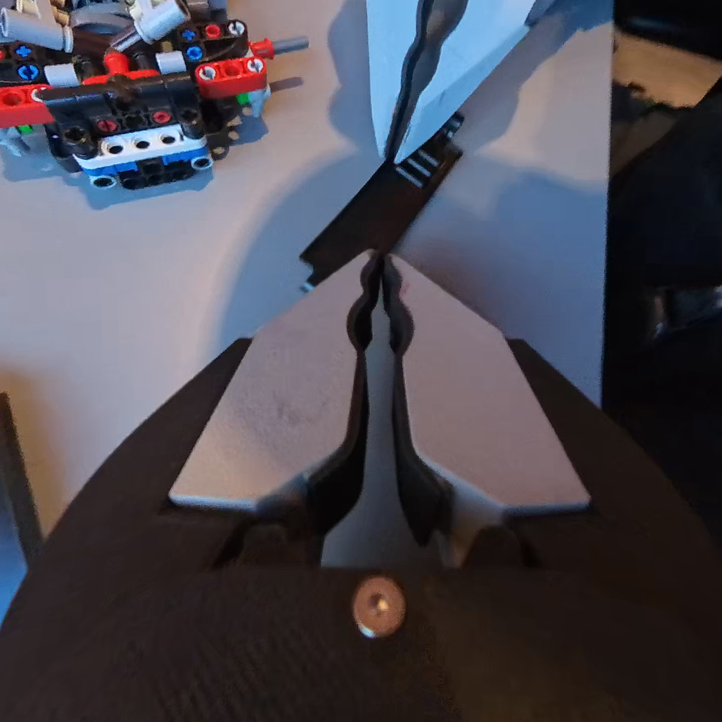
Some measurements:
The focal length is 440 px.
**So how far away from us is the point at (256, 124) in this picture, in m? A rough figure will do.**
0.17 m, roughly.

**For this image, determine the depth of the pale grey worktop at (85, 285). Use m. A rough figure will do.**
Estimated at 0.15 m.

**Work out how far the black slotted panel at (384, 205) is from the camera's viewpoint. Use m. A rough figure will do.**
About 0.17 m.

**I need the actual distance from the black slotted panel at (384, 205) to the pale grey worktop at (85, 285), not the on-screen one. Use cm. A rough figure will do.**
My estimate is 11 cm.

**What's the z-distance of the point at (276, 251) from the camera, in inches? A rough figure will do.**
About 6 in.

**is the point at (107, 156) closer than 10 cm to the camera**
Nope.

